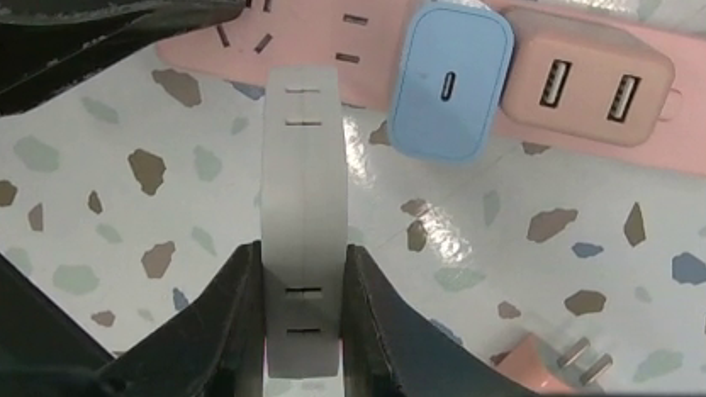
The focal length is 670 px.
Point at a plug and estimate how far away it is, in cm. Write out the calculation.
Position in the image: (586, 80)
Endpoints: (512, 63), (666, 97)
Size in pixels = √((666 − 512)² + (97 − 63)²) = 158 px
Physical size ≈ 4.0 cm
Depth = focal length × physical size ÷ size in pixels = 670 × 4.0 ÷ 158 = 17.0 cm
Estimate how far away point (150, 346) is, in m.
0.088
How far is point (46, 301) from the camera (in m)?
0.299
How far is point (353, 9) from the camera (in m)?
0.213
